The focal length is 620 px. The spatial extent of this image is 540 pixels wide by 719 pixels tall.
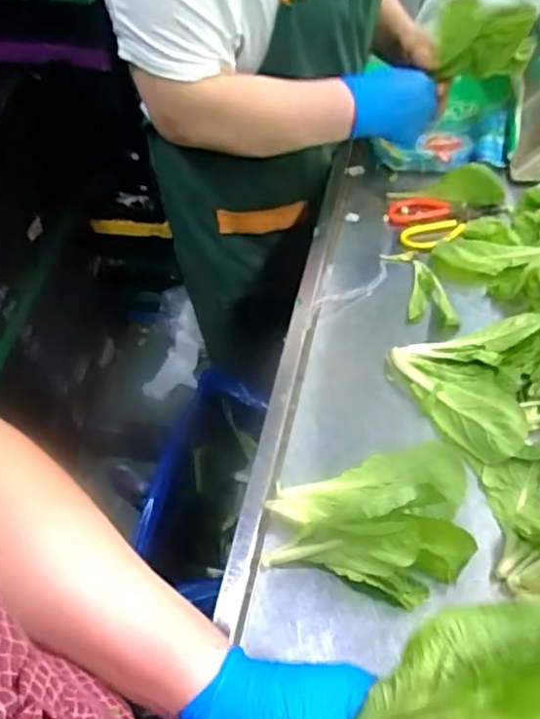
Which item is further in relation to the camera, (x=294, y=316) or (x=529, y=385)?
(x=294, y=316)

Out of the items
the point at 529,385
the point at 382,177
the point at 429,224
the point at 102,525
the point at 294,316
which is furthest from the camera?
the point at 382,177

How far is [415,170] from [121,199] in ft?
2.616

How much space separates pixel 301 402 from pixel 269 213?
36.2 centimetres

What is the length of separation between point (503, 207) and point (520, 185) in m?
0.068

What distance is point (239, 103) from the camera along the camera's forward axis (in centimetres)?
75.8

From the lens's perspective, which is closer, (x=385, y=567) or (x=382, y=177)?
(x=385, y=567)

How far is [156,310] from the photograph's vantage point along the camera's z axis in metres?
1.748

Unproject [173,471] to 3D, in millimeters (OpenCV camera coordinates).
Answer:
(-148, 180, 984)

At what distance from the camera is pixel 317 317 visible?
75.9cm

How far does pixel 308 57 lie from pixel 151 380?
1.116m

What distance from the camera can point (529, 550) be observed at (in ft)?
1.688

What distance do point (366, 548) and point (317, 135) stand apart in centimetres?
51.0

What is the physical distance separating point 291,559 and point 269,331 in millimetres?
571

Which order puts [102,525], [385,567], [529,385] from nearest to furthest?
[102,525] < [385,567] < [529,385]

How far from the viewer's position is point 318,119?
2.584 ft

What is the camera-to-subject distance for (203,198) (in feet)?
3.014

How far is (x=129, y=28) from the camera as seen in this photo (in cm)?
70.4

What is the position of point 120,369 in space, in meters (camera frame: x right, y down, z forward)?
(-0.418, 0.046, 1.879)

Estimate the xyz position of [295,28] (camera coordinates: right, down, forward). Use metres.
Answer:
(0.038, -0.374, 0.808)

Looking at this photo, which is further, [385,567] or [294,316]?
[294,316]

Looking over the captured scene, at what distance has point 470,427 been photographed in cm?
62.6

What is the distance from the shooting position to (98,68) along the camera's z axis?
1289mm
